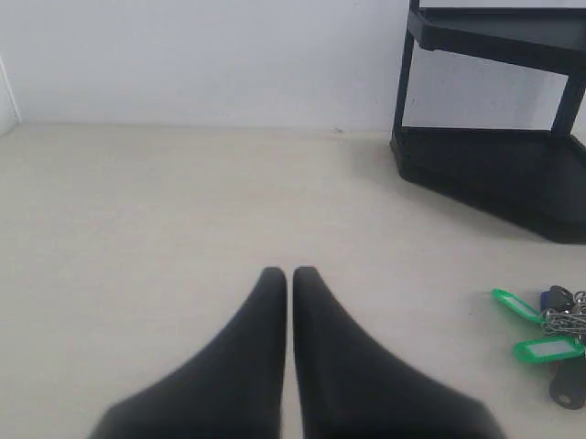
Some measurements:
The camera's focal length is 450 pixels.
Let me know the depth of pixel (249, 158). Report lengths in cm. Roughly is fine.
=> 61 cm.
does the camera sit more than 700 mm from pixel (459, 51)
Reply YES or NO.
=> NO.
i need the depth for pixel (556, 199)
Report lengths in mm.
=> 483 mm.
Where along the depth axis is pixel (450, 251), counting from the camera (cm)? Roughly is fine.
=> 44 cm.
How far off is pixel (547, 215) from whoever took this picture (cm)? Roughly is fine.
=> 45 cm.
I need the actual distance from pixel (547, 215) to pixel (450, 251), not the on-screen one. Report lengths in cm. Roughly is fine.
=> 10 cm.
